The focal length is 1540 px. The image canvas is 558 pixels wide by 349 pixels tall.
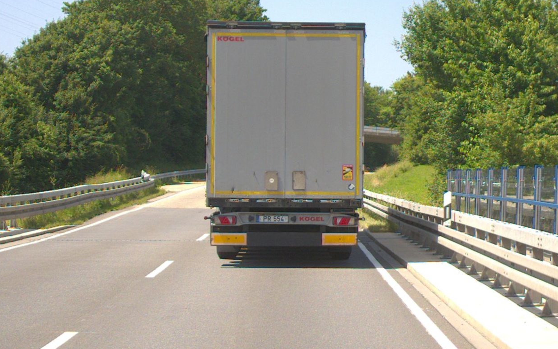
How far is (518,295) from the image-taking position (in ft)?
59.5

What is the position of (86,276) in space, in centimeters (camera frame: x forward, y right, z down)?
(2237, -278, 147)

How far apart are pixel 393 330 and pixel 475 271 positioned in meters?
7.76

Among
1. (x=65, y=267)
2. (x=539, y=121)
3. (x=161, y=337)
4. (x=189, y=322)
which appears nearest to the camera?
(x=161, y=337)

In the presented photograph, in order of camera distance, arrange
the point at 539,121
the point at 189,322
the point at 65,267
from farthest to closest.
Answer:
the point at 539,121
the point at 65,267
the point at 189,322

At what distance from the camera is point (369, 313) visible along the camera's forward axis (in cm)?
1692

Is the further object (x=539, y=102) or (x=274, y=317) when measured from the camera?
(x=539, y=102)

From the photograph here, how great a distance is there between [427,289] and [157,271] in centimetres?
505

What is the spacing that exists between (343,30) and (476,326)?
9.55 meters

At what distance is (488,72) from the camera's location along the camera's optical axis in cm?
5450

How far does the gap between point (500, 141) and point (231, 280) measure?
99.8 feet

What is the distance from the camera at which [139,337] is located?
14.4 meters

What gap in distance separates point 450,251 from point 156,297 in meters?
9.76

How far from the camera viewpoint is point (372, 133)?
79.6ft

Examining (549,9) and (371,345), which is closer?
(371,345)

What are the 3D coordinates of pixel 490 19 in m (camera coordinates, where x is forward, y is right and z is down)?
(57.48, 7.91, -5.78)

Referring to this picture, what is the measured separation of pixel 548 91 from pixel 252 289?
35.1 metres

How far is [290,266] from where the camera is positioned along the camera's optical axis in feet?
82.3

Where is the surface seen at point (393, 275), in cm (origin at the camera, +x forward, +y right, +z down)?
(2295, 172, 150)

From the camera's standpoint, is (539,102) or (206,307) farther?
(539,102)

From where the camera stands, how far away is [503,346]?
13646 mm

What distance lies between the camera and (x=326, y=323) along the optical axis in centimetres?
1585

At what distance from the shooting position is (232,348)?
1341cm
